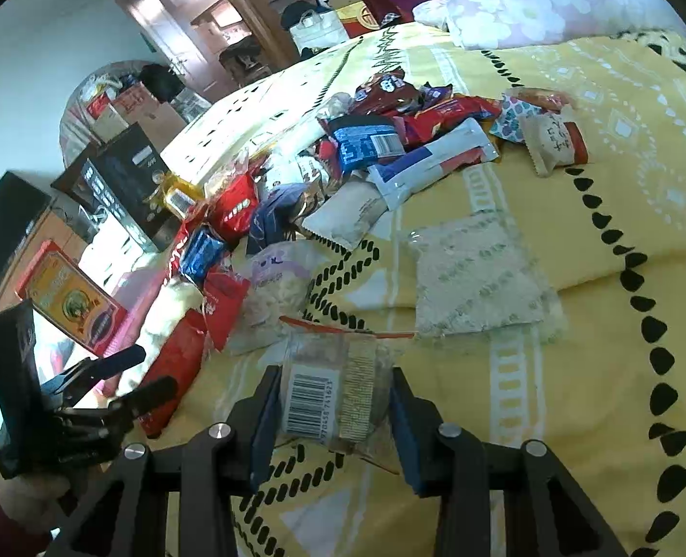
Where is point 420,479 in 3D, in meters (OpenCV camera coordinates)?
(0.020, 0.050, 0.060)

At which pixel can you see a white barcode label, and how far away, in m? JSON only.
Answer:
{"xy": [331, 394], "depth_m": 0.102}

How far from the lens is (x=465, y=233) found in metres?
0.162

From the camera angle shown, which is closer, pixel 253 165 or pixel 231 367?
pixel 231 367

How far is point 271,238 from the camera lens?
24.1 cm

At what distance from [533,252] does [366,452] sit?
140 millimetres

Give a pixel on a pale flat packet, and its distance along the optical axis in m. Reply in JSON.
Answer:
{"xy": [475, 277], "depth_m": 0.146}

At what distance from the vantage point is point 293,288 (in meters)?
0.189

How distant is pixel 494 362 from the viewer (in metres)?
0.122

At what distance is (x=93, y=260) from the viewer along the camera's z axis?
56.9 centimetres

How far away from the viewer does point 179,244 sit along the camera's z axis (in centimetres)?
27.9

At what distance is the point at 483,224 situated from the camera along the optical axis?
163 mm

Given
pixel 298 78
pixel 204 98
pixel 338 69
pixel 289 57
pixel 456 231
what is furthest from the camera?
pixel 204 98

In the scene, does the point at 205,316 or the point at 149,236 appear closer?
the point at 205,316

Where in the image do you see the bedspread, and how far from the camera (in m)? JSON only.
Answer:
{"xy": [575, 364], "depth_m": 0.102}

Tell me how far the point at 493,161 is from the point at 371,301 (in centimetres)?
15.9

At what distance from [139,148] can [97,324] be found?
9.60 inches

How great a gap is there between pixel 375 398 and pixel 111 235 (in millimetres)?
803

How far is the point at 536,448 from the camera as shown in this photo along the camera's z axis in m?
0.060

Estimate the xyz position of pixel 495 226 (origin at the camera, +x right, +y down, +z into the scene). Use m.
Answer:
(0.092, -0.033, 0.161)
